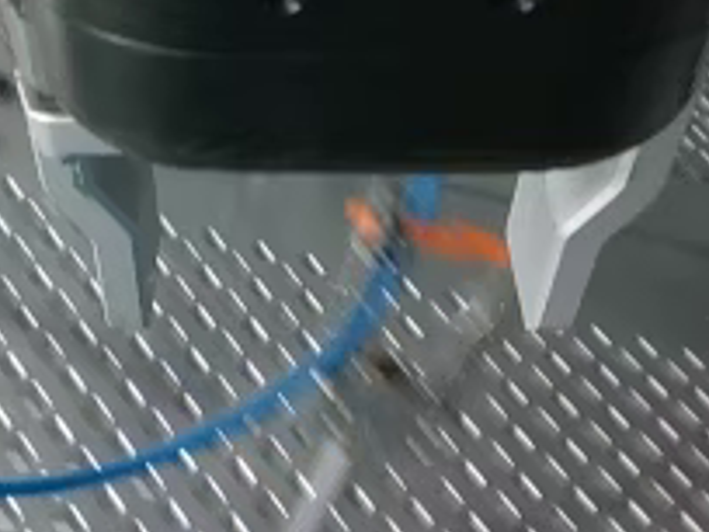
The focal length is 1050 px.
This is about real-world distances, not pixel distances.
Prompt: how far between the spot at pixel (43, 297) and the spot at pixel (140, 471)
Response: 76 mm

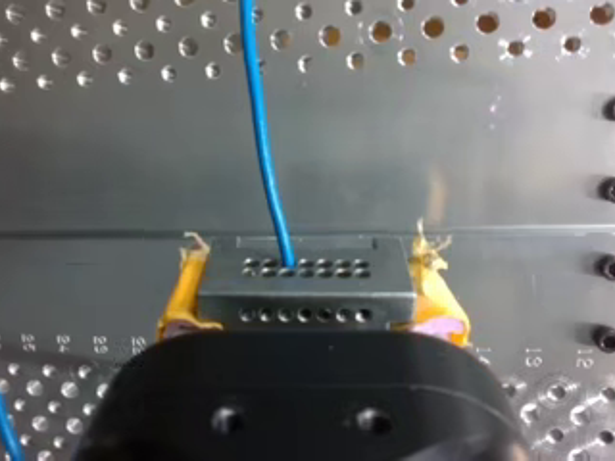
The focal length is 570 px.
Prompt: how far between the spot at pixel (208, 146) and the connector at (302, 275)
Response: 150 mm

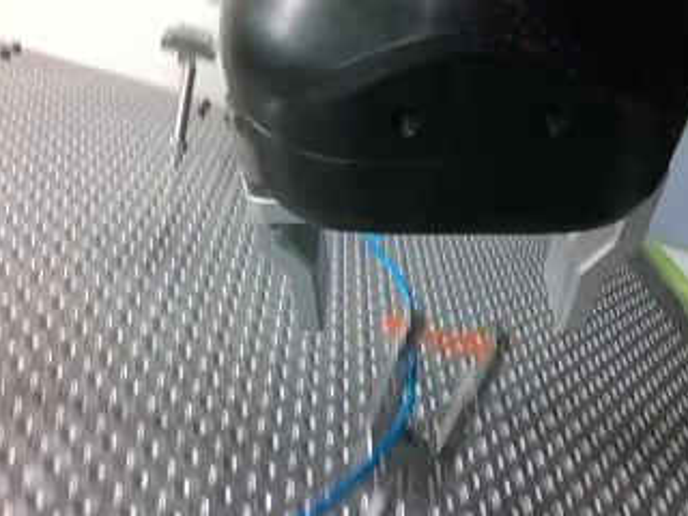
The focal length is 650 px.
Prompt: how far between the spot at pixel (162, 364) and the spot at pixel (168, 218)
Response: 180 mm

